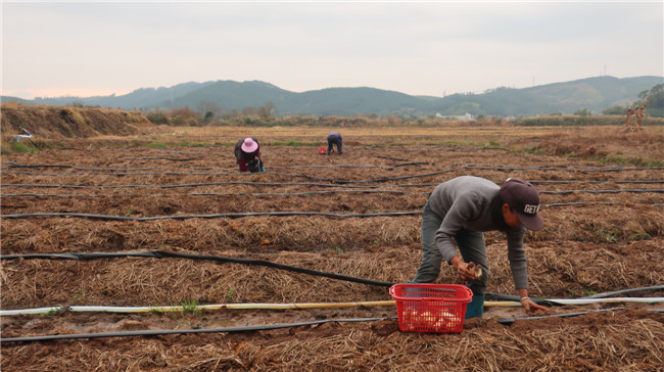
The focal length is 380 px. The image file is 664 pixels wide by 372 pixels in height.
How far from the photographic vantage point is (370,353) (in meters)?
2.56

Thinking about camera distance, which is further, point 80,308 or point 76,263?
point 76,263

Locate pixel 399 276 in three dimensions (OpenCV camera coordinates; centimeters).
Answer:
(80, 107, 445)

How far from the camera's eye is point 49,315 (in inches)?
144

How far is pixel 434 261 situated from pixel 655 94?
3503 inches

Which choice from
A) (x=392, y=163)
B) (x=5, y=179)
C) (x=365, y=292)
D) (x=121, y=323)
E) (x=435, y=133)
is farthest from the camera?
(x=435, y=133)

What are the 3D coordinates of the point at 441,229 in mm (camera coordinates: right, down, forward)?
(791, 313, 2707)

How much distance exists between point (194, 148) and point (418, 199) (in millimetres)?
14224

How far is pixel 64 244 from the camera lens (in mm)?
5176

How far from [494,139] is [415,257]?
24772mm

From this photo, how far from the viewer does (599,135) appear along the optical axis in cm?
1866

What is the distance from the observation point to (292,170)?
11477 millimetres

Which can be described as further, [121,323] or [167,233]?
[167,233]

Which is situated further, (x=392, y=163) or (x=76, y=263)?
(x=392, y=163)

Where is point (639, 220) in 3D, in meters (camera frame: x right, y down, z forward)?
(5.03, 0.56, 6.14)

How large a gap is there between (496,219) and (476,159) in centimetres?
1249

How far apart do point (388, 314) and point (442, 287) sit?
1074mm

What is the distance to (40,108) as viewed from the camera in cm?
2356

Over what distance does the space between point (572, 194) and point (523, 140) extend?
15.7m

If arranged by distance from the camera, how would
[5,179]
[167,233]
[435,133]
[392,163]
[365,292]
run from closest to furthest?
[365,292] < [167,233] < [5,179] < [392,163] < [435,133]

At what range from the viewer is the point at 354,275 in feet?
14.9

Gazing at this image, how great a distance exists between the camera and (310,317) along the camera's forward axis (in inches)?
146

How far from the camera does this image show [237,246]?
5.54 metres
